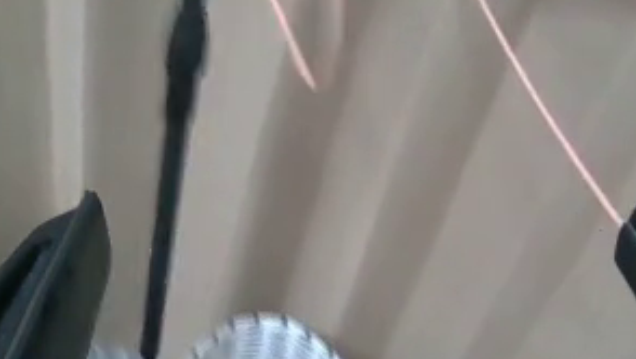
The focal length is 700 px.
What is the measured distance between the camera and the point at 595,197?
2.792 ft

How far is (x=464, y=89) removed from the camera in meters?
0.789

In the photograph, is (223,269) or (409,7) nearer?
(409,7)

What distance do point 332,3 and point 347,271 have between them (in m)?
0.380

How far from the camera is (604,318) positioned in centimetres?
97.0

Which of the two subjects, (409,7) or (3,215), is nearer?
(409,7)

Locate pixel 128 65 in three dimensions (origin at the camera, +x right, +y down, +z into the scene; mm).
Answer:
(-224, -133, 851)

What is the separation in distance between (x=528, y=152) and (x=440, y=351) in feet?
1.212

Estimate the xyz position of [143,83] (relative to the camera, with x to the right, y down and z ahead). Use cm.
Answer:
(-20.7, -11.3, 85.5)

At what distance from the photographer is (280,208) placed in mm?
923

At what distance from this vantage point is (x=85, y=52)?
86.2cm

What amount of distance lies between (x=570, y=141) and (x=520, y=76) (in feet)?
0.344

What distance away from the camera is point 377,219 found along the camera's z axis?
0.911 meters

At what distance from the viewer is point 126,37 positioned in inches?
32.74

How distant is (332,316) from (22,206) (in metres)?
0.471

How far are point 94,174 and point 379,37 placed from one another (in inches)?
17.47

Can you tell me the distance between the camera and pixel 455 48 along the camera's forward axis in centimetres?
76.1

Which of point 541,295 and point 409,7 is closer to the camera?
point 409,7

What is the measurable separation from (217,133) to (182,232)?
18.6cm

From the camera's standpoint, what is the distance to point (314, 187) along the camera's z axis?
89.3 centimetres

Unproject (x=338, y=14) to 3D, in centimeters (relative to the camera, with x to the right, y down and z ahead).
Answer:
(2.2, -17.1, 75.7)
